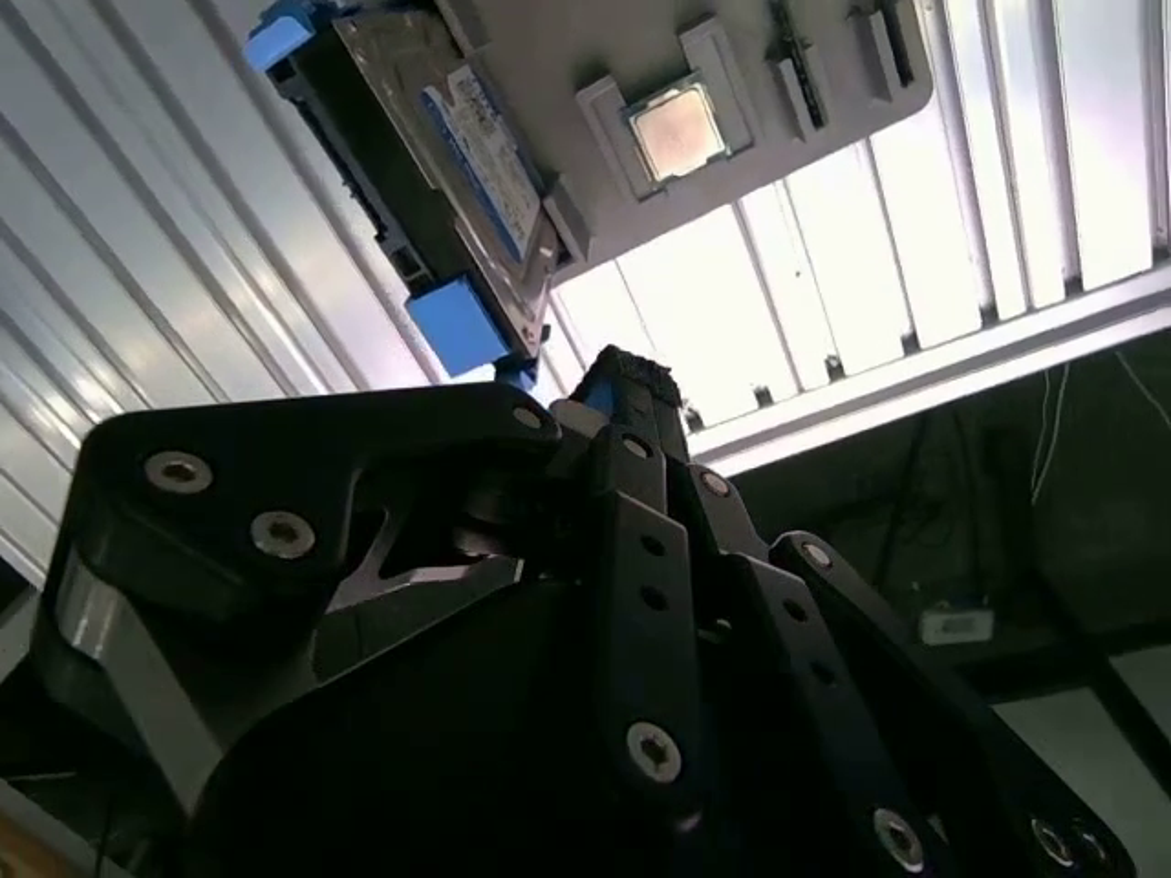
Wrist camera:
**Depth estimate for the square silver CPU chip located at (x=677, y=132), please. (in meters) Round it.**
I'd say 0.31 m.

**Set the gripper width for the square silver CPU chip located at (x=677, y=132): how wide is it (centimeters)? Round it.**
3 cm

